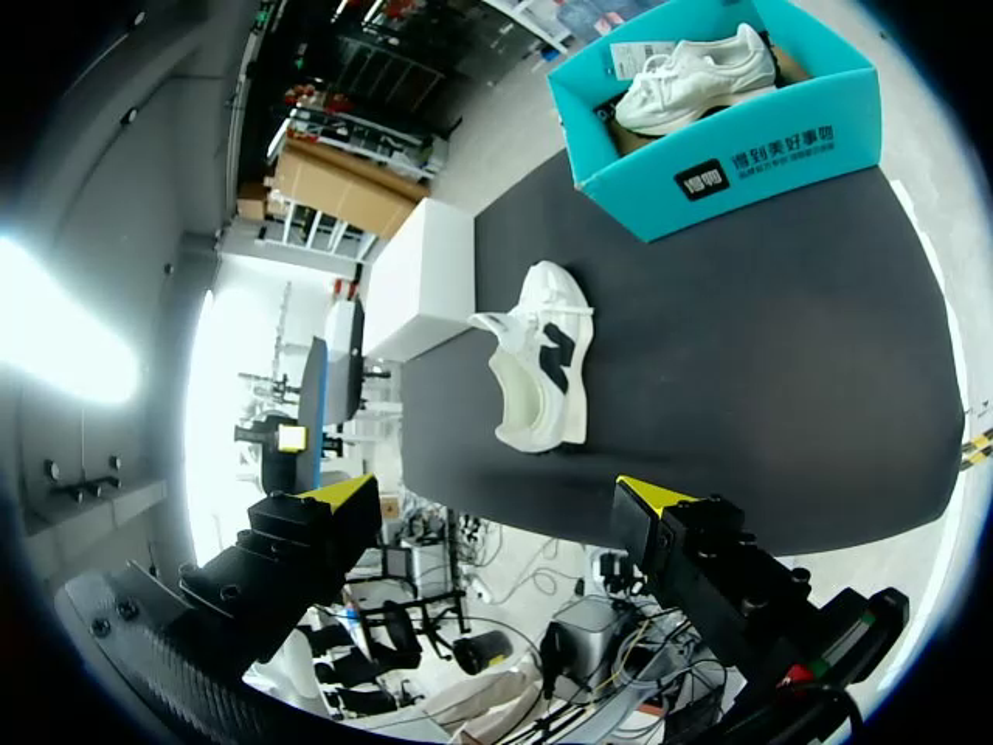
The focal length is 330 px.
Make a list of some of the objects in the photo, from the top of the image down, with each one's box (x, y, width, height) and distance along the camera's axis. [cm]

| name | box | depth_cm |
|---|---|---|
| brown cardboard box | [285, 140, 145, 62] | 285.3 |
| brown cardboard box | [276, 147, 140, 90] | 267.4 |
| brown cardboard box | [237, 183, 31, 39] | 324.4 |
| white box | [363, 199, 112, 163] | 62.9 |
| white sneaker | [469, 261, 124, 192] | 44.1 |
| brown cardboard box | [380, 495, 20, 25] | 266.4 |

